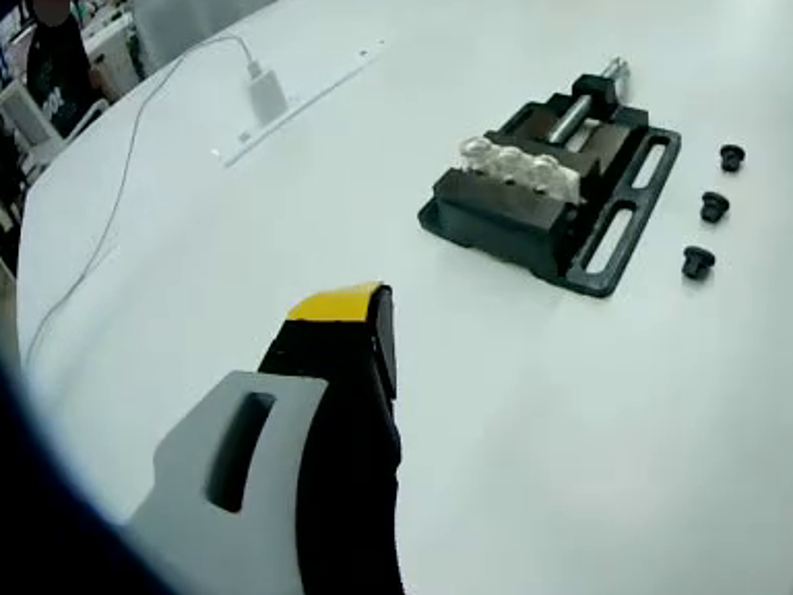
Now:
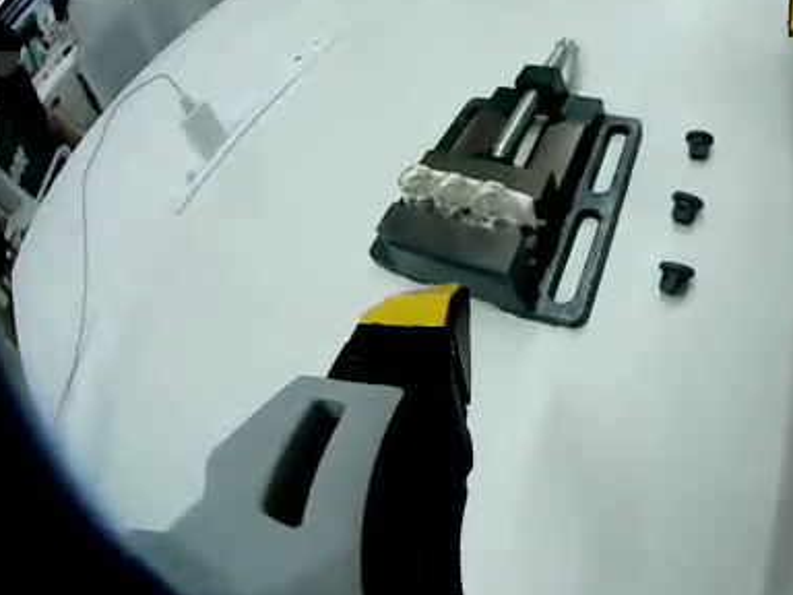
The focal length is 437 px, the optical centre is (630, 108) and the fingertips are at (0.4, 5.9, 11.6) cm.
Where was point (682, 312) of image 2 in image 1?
[702, 293]
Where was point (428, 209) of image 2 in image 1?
[481, 177]
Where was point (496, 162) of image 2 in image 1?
[550, 145]
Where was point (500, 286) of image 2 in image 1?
[537, 248]
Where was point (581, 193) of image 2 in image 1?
[621, 186]
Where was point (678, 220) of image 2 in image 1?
[705, 217]
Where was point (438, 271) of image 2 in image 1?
[482, 231]
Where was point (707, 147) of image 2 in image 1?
[738, 161]
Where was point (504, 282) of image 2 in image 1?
[543, 244]
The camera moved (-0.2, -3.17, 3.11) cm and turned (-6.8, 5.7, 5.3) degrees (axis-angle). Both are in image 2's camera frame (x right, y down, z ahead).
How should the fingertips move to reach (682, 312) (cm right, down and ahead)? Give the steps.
Match in image 1: (702, 293)
Lens distortion: large, but it mostly cancels out here
With the camera's turn undone = (702, 293) rotated by (6.8, -5.7, -5.3) degrees = (669, 228)
Shift in y = 228 - 312 = -84 px
Pixels from centre = 228 - 108 = 120 px
Depth = (focal length × move down - pixels from centre × move ahead) / shift = (437 × (-3.17) - 120 × 3.11) / (-84) = (-1385.29 - 373.2) / (-84) = -1758.49 / (-84) = 20.9 cm
Right of the camera ≈ 2.7 cm
Down from the camera ≈ 10.6 cm
Offset = (right, down, depth) - fingertips = (2.7, 10.6, 20.9) - (0.4, 5.9, 11.6) = (2.3, 4.7, 9.3) cm
Is that point where the fingertips would close? no
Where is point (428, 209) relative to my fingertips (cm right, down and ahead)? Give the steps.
Match in image 1: (481, 177)
Lens distortion: too large to triangulate
Estimated depth ≈ 19.6 cm
Right of the camera ≈ -10.0 cm
Down from the camera ≈ 5.0 cm
Offset = (right, down, depth) - fingertips = (-10.0, 5.0, 19.6) - (0.4, 5.9, 11.6) = (-10.4, -0.9, 8.0) cm
Is that point where the fingertips would close? no
